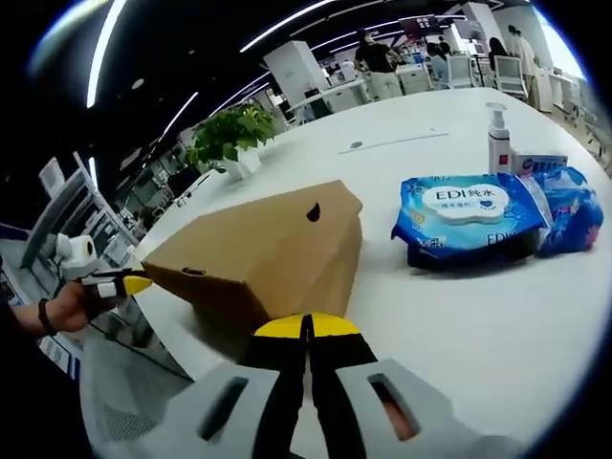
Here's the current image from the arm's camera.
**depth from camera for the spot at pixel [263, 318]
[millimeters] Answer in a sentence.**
The distance between the lens and the spot at pixel [263, 318] is 100 millimeters.

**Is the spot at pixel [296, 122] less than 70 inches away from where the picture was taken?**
no

